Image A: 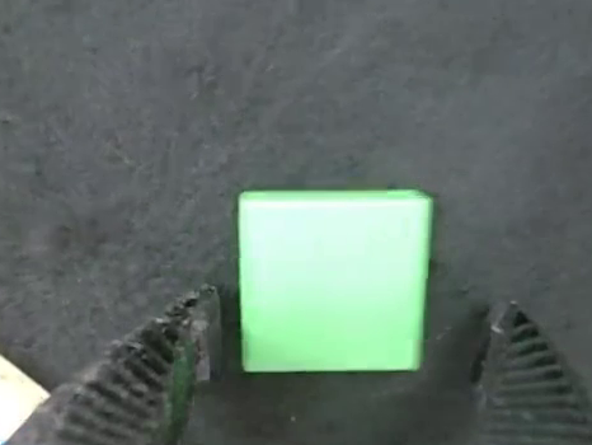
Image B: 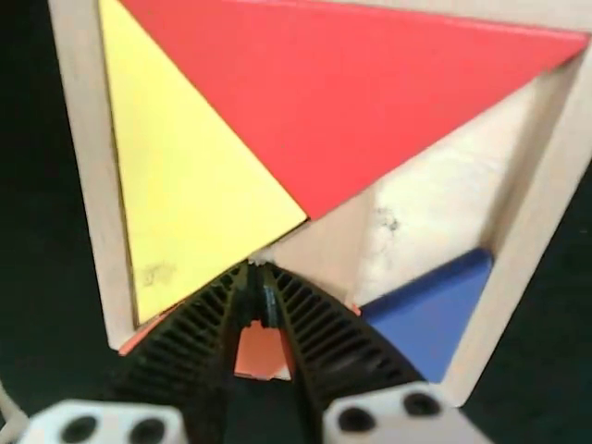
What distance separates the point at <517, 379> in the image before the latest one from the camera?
The photo places the point at <517, 379> in the image before the latest one at a depth of 100mm.

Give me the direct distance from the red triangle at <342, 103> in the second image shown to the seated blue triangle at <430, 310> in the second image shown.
The estimated distance from the seated blue triangle at <430, 310> in the second image shown to the red triangle at <342, 103> in the second image shown is 65mm.

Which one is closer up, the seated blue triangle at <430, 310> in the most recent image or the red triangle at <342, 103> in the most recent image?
Between the seated blue triangle at <430, 310> in the most recent image and the red triangle at <342, 103> in the most recent image, the one that comes first in depth is the red triangle.

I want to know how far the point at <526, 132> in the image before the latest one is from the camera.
The point at <526, 132> in the image before the latest one lies at roughly 120mm from the camera.

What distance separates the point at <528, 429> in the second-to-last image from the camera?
The distance between the camera and the point at <528, 429> in the second-to-last image comes out to 89mm.

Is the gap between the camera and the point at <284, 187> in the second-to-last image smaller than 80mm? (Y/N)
N

